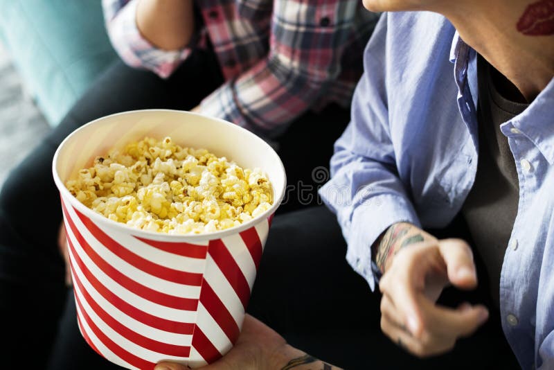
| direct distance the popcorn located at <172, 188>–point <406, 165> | 29.0 cm. |
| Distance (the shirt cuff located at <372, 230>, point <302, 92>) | 26.7 cm. |
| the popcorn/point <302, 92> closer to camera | The popcorn. |
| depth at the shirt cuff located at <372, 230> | 93.3 cm. |
